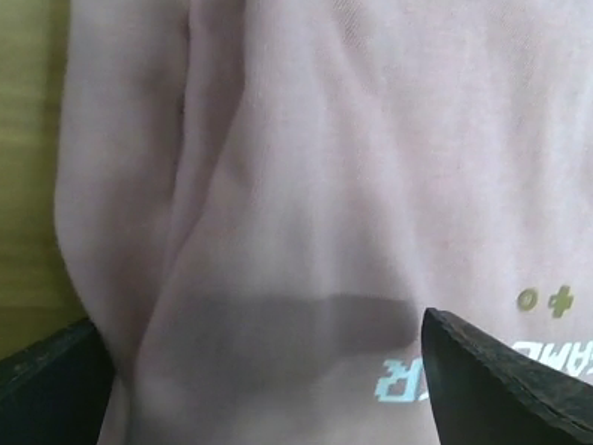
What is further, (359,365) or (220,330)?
(359,365)

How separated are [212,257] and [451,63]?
0.079 m

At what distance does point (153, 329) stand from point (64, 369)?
0.019m

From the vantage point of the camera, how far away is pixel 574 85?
0.177m

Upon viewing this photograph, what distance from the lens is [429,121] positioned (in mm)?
151

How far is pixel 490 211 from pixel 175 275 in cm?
9.4

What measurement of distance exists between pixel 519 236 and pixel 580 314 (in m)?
0.048

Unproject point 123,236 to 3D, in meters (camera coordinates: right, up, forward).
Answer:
(-0.039, -0.003, 0.131)

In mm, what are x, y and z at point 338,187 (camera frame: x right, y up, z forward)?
(10, 8, 136)

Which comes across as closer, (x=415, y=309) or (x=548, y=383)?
(x=548, y=383)

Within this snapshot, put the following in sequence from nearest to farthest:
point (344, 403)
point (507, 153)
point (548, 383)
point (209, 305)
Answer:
point (548, 383), point (209, 305), point (344, 403), point (507, 153)

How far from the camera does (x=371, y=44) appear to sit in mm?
137

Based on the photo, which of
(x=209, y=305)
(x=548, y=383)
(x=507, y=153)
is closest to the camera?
(x=548, y=383)

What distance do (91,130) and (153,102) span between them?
1.5 centimetres

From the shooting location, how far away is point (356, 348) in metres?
0.147

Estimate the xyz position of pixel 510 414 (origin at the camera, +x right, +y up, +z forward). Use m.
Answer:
(0.034, -0.031, 0.091)

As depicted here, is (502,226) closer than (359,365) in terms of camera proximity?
No

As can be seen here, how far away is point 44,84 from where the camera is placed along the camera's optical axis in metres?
0.130

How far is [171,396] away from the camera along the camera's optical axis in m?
0.125

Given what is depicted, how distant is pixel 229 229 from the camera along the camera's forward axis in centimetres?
12.4

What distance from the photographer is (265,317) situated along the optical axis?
0.131 metres

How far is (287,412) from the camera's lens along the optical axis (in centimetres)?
13.9
